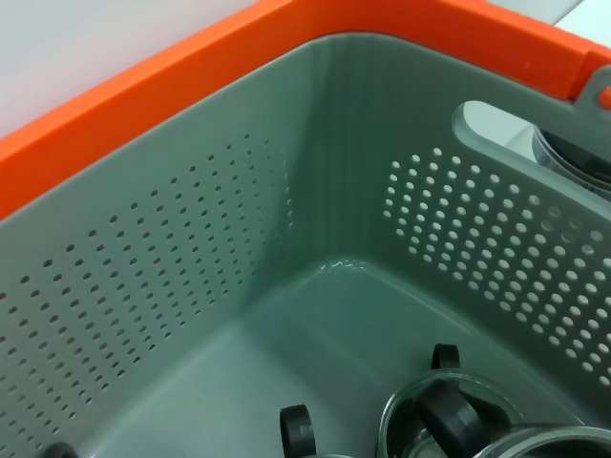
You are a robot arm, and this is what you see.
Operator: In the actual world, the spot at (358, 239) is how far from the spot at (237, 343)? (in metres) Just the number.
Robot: 0.100
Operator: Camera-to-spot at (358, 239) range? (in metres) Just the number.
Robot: 0.371
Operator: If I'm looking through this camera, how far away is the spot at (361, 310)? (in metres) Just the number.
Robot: 0.367
